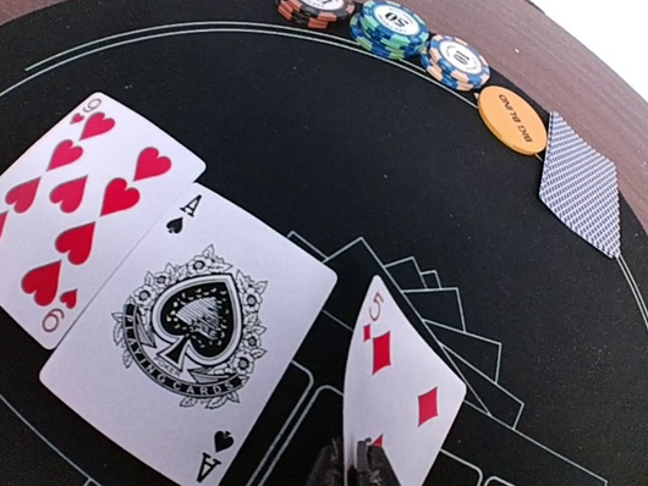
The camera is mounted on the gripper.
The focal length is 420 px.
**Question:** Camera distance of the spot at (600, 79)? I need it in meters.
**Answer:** 0.308 m

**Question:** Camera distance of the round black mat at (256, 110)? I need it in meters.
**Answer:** 0.164 m

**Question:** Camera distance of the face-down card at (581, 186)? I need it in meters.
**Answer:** 0.211 m

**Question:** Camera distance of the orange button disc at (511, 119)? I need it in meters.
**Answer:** 0.211 m

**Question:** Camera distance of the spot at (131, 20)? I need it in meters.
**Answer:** 0.169 m

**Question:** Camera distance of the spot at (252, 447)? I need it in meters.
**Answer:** 0.110 m

